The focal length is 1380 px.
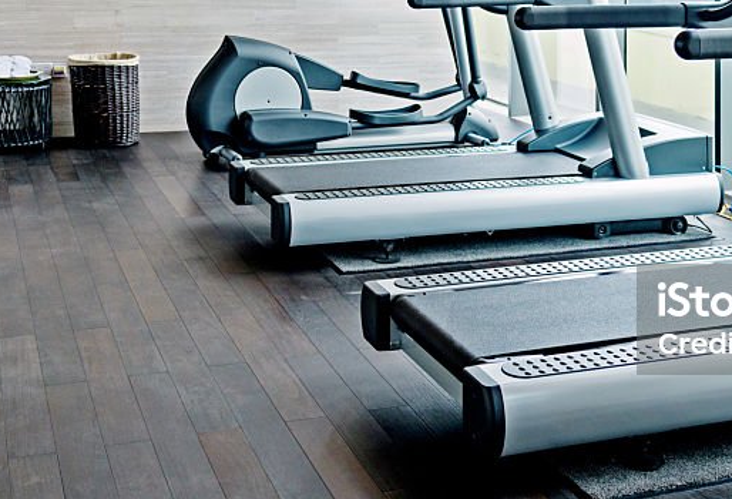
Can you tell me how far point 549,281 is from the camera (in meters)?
3.63

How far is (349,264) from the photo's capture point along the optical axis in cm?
478

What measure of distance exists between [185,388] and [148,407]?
15 cm

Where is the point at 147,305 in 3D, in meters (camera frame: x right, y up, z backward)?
(-0.66, -0.17, -4.30)

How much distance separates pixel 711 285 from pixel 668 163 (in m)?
1.89

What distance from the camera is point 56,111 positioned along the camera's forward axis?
307 inches

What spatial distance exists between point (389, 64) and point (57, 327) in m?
4.41

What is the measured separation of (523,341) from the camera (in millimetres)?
3096

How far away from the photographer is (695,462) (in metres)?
2.90

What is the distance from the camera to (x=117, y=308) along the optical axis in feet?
14.0

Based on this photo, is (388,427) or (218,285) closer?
(388,427)

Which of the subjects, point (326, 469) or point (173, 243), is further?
point (173, 243)

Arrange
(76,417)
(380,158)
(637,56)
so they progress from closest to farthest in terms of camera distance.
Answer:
(76,417)
(380,158)
(637,56)

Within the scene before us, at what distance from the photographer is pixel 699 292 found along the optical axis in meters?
3.50

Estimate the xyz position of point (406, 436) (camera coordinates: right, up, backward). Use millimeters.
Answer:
(93, -421, -3153)

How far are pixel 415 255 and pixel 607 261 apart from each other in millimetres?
1097

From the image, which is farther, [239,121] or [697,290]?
[239,121]

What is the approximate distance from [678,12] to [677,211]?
65.8 inches

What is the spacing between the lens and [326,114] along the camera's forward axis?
632 centimetres

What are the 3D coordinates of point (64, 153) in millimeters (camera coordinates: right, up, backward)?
(-1552, 503, -7310)

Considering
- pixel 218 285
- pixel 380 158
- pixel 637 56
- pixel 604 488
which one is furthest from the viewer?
pixel 637 56

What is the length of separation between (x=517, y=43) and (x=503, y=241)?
3.71 feet

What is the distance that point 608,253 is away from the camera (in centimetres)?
486
